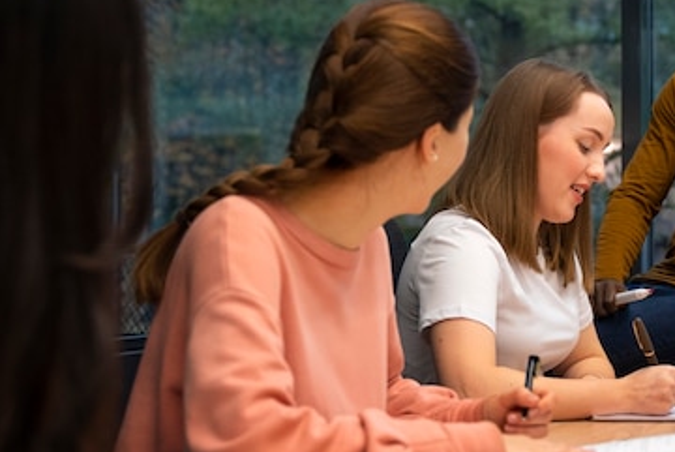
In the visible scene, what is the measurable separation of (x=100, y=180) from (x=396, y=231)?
216 centimetres

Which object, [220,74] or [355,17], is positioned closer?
[355,17]

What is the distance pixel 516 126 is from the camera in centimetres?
290

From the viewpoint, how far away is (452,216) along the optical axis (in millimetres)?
2850

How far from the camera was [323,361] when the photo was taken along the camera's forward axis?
1.97 metres

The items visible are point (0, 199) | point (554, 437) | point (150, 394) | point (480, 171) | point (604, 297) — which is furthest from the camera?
point (604, 297)

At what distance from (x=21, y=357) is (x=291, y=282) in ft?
2.58

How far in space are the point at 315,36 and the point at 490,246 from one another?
271 cm

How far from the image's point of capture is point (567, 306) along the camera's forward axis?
300 centimetres

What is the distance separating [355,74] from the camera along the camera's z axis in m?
1.89

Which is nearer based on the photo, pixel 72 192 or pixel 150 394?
pixel 72 192

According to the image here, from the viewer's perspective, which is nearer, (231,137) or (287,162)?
(287,162)

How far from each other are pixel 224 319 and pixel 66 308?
1.90 feet

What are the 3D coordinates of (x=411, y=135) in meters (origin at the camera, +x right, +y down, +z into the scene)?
(0.09, -0.11, 1.93)

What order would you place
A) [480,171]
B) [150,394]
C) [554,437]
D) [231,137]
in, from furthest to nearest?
1. [231,137]
2. [480,171]
3. [554,437]
4. [150,394]

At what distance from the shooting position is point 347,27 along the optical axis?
1.93m

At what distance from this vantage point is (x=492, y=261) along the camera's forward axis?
2716mm

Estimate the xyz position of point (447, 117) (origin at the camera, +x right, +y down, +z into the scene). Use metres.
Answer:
(0.13, -0.13, 1.96)

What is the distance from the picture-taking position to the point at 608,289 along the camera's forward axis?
11.6 feet

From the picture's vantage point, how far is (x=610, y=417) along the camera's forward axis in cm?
260

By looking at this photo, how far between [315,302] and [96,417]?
0.79m

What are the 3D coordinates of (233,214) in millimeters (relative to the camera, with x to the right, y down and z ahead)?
(-118, -13, 1859)

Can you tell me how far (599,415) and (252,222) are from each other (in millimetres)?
961
